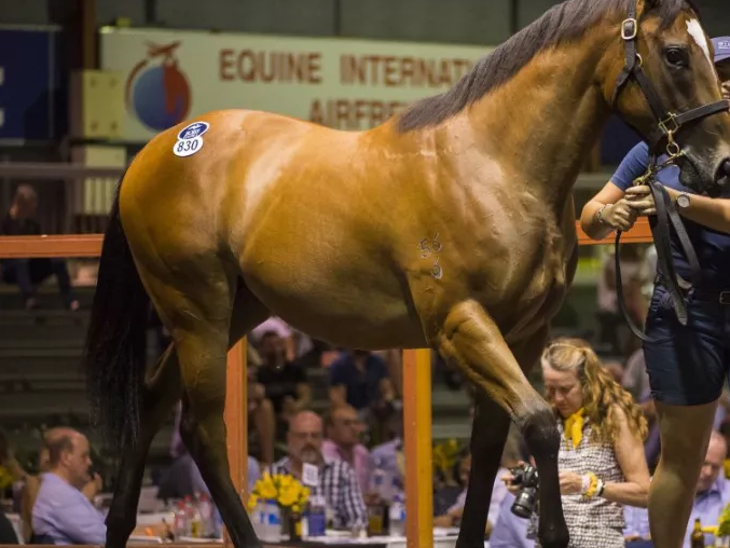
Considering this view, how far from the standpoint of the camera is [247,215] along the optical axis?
10.5m

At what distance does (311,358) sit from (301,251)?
64.8ft

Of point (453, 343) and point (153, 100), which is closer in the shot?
point (453, 343)

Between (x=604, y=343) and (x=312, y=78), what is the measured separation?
7.22 meters

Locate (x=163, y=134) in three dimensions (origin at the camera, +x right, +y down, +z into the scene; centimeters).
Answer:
(-68, -47, 1150)

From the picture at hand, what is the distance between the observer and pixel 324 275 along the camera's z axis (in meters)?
9.99

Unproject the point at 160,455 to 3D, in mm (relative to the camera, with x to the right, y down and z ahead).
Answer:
(-1462, 1297, 24361)

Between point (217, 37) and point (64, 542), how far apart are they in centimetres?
1882

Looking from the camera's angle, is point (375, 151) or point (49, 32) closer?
point (375, 151)

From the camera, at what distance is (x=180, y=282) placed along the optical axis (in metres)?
10.9

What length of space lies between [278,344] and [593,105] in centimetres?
1701

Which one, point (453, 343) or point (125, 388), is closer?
point (453, 343)

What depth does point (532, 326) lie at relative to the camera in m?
9.78

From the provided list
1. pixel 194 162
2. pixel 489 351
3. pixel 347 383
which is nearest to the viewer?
pixel 489 351

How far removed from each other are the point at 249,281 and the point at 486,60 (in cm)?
124

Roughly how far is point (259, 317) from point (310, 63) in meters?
23.4

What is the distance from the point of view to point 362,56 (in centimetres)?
3529

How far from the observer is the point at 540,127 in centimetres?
939

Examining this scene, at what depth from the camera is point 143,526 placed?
58.8ft

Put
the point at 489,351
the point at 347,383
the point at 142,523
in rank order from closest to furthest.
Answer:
1. the point at 489,351
2. the point at 142,523
3. the point at 347,383

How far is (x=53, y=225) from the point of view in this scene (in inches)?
1082

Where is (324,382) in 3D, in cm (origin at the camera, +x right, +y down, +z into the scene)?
(-35, 92, 2885)

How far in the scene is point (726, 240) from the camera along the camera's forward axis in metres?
9.44
